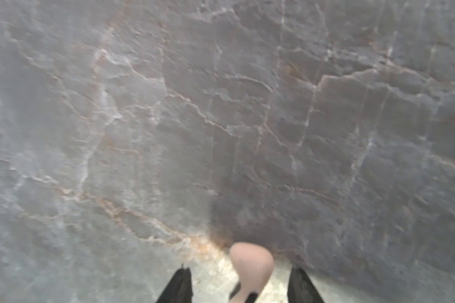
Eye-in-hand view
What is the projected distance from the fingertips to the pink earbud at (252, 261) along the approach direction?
approximately 0.9 centimeters
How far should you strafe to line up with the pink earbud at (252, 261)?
right: 0.6 centimeters
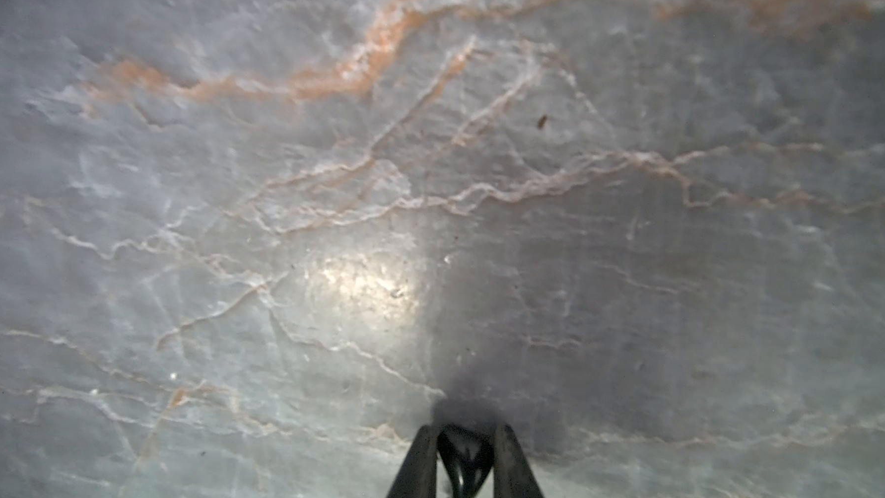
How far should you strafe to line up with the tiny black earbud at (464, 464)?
right: 0.1 centimeters
